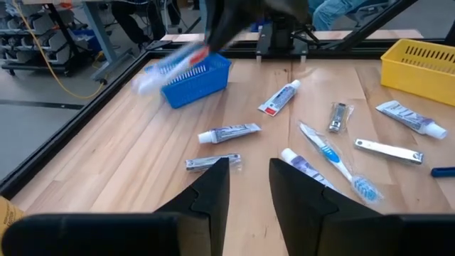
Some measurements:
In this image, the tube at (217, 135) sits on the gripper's left.
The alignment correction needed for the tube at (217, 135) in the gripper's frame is 3.0 centimeters left and 7.8 centimeters down.
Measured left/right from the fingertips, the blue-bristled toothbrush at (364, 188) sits 15.6 centimeters right.
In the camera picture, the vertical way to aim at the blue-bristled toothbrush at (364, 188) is down.
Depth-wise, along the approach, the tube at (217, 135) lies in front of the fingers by 24.4 centimeters.
